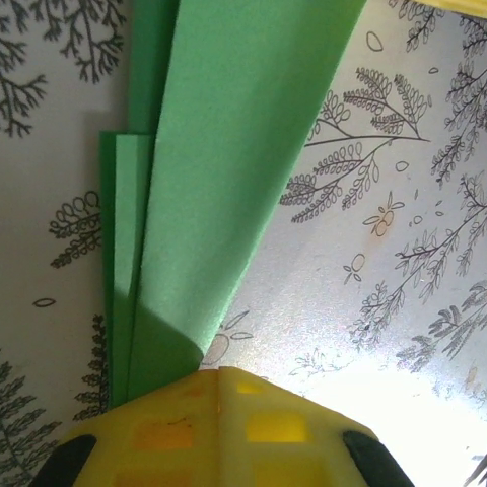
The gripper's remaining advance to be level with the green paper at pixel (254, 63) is 12 millimeters.
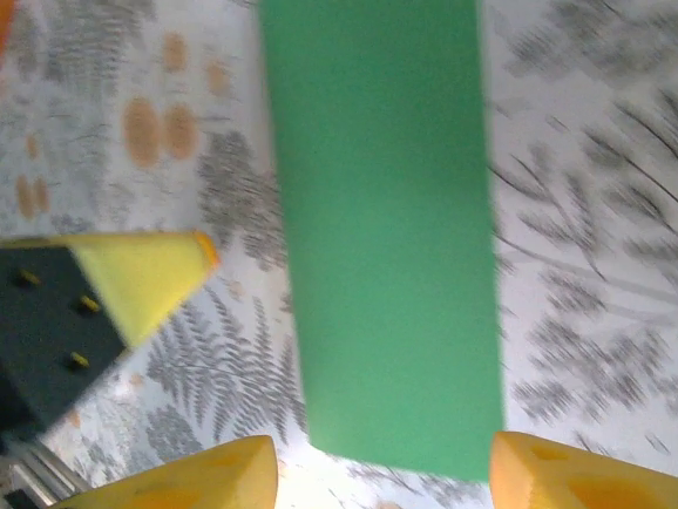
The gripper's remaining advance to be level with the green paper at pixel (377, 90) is 113 millimeters.
